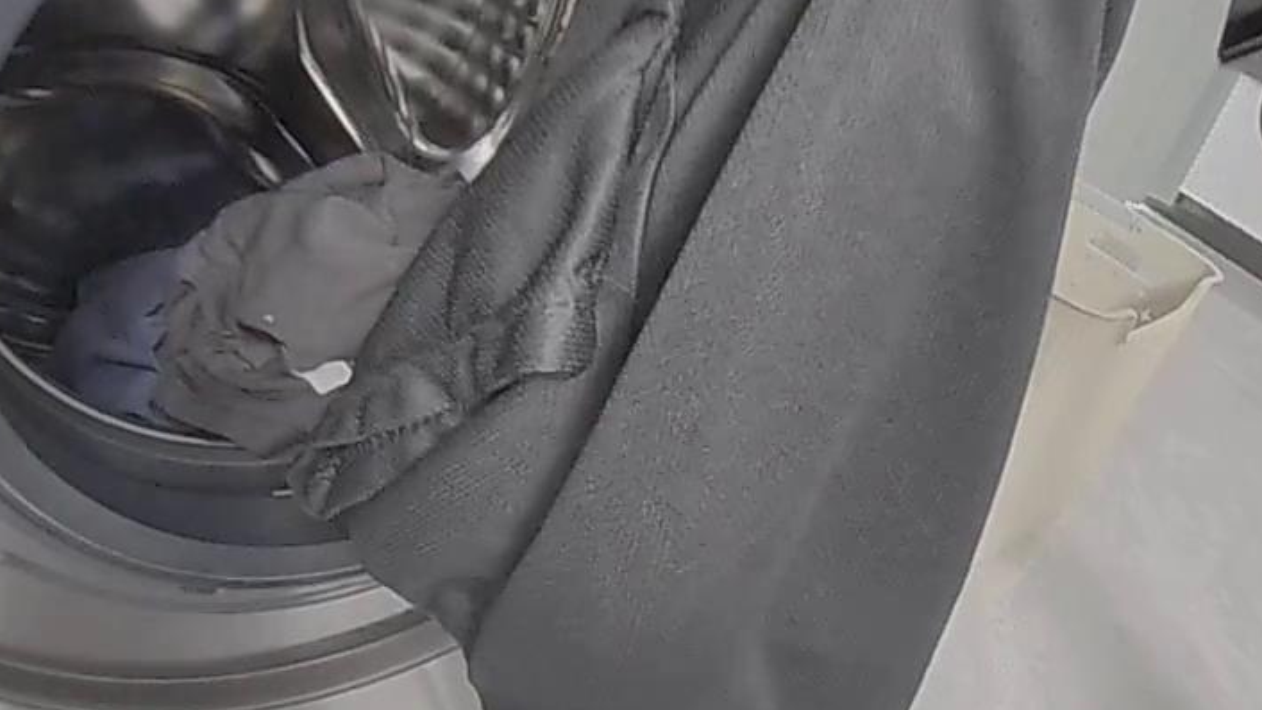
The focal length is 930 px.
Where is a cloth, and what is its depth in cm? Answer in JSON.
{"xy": [674, 419], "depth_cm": 18.0}
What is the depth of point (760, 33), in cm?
16.9
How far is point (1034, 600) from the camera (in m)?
0.96
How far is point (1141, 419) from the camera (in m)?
1.39
